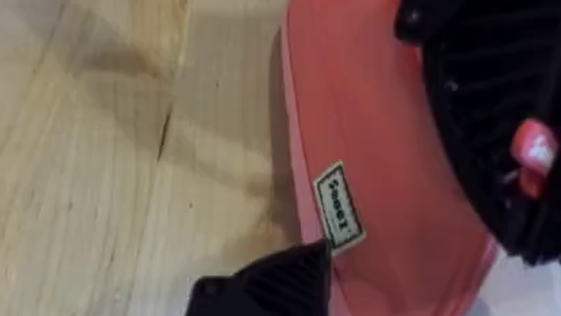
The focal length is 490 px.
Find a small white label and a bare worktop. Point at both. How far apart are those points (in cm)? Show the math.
Small white label: at (339, 205), depth: about 21.0 cm
Bare worktop: at (54, 214), depth: about 22.5 cm
Offset across the image: about 13.0 cm
Depth offset = 22.5 - 21.0 = 1.5 cm
Distance = sqrt(offset across the image^2 + depth offset^2) = sqrt(13.0^2 + 1.5^2) = 13.1 cm
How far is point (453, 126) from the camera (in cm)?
13.6
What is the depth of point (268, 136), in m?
0.276
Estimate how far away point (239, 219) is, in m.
0.251
